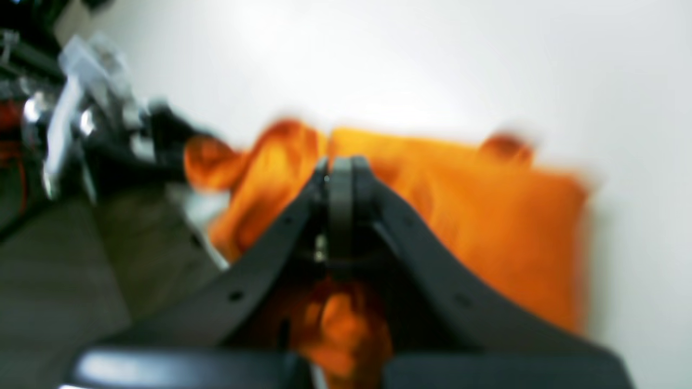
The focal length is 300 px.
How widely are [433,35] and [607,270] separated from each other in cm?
20.7

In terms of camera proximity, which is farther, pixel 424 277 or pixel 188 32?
pixel 188 32

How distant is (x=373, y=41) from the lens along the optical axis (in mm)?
271

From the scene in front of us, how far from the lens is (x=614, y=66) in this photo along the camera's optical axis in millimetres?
186

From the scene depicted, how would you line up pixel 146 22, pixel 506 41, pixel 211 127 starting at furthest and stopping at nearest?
1. pixel 146 22
2. pixel 211 127
3. pixel 506 41

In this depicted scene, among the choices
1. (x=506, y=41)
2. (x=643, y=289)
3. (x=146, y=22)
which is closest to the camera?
(x=643, y=289)

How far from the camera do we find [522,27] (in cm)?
21.8

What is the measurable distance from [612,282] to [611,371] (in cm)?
16.4

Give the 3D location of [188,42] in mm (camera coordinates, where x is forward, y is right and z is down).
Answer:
(407, -219, -210)

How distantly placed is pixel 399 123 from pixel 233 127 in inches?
7.27

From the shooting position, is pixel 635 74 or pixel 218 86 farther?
pixel 218 86

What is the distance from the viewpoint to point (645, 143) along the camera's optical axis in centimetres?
16.8

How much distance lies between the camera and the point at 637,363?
0.15 meters

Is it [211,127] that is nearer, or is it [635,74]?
[635,74]

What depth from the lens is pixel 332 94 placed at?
274mm

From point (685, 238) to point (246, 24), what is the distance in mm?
432

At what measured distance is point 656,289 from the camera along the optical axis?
0.15 m

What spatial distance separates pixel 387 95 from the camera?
0.817 feet

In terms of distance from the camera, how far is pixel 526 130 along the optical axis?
7.74 inches

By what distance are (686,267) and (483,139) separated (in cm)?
12.4

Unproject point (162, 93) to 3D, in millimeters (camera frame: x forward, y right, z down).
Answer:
(401, -251, -138)

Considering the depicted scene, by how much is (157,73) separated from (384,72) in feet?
1.16

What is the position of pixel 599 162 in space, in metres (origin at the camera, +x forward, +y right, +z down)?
(0.175, 0.151, -0.019)
